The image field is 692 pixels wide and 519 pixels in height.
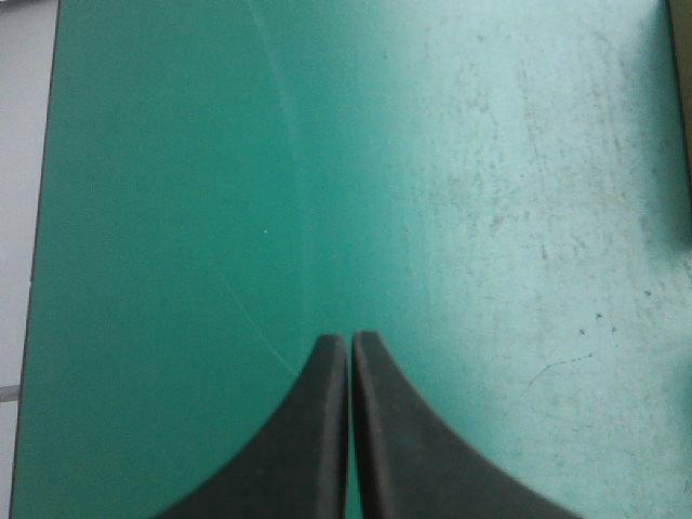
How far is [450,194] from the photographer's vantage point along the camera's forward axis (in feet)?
1.095

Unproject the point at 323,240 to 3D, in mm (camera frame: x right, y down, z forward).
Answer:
(-11, 5, 341)

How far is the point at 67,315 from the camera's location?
1.174ft

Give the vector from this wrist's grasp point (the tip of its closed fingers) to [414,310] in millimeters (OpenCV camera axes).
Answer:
(42, 16, 201)

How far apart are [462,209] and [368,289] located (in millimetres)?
76

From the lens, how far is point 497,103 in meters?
0.342

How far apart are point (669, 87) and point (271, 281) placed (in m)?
0.270

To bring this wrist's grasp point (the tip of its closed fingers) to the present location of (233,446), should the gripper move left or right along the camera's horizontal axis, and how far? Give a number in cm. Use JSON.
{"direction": "left", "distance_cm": 6.6}

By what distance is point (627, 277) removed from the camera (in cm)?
30.5

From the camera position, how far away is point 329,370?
0.097m

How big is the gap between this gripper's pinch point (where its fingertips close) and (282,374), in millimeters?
217

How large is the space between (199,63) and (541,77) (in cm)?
23.4

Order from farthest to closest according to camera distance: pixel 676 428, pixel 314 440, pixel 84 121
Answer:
pixel 84 121
pixel 676 428
pixel 314 440

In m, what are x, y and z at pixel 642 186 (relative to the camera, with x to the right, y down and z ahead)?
(0.176, -0.027, 0.315)

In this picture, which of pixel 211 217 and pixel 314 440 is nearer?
pixel 314 440

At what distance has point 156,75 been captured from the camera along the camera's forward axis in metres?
0.391

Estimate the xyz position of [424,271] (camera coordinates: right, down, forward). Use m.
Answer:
(0.050, 0.024, 0.325)

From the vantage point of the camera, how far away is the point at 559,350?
0.993 ft

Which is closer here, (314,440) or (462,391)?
(314,440)

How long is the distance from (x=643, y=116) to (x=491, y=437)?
0.210 meters

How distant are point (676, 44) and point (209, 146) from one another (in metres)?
0.303

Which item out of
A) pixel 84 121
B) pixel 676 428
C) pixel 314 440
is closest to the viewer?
pixel 314 440

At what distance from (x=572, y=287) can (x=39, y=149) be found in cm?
37.3

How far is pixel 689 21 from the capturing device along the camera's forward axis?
12.60 inches

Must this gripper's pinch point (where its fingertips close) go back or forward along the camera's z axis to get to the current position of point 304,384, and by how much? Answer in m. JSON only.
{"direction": "back", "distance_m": 0.027}

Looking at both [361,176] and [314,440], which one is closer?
[314,440]

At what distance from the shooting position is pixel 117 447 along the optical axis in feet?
1.089
